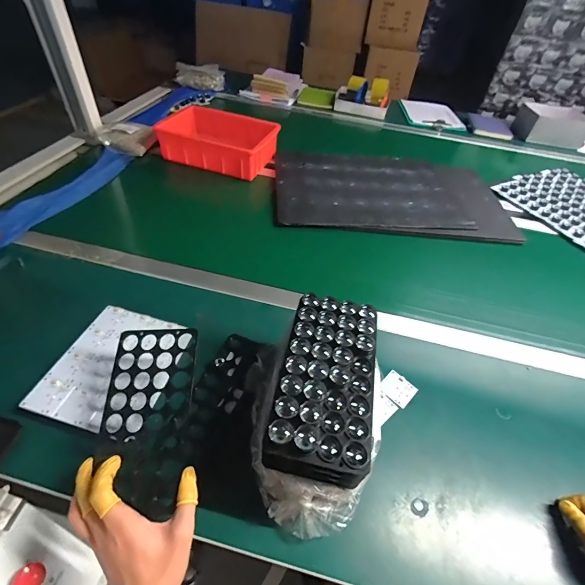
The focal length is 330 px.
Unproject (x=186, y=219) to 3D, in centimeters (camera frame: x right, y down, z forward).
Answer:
(-31.9, -21.9, 98.9)

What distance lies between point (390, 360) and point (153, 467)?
405mm

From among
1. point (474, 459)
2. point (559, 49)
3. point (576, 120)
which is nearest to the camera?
point (474, 459)

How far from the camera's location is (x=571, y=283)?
773mm

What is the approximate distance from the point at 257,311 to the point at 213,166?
490 mm

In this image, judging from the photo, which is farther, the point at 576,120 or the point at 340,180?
the point at 576,120

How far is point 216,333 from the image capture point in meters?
0.547

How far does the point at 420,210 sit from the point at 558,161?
71.7 cm

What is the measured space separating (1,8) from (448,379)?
8.585 feet

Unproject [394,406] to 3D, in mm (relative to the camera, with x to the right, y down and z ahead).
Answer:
(148, 167, 479)

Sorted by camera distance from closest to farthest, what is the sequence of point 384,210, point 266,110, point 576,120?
point 384,210
point 576,120
point 266,110

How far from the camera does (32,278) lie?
2.015 feet

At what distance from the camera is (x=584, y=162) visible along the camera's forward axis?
3.683 ft

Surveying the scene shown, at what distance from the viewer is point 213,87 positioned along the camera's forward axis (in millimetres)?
1256

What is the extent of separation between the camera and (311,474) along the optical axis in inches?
13.04

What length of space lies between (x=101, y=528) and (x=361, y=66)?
106.09 inches

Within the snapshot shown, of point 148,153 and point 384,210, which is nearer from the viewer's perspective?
point 384,210

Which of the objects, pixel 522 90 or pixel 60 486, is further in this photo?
pixel 522 90

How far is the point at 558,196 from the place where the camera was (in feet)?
2.978

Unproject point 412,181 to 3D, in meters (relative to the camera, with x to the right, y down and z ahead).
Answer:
(0.330, -0.305, 0.906)

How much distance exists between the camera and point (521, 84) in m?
2.073

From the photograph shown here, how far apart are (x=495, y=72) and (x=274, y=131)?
197.6cm

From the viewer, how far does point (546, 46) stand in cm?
180.8
